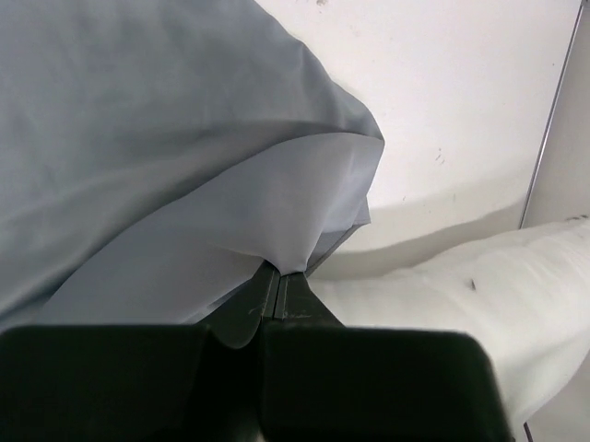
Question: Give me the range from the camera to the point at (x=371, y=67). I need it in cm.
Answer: About 41 cm from the camera.

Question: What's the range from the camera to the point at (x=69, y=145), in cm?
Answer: I'd estimate 27 cm.

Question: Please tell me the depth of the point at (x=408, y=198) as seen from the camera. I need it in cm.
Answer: 51 cm, roughly.

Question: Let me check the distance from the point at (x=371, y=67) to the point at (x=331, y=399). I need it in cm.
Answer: Straight line: 43 cm.

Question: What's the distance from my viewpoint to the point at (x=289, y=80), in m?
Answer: The depth is 0.35 m.

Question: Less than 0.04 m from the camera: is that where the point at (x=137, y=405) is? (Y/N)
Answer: Y.

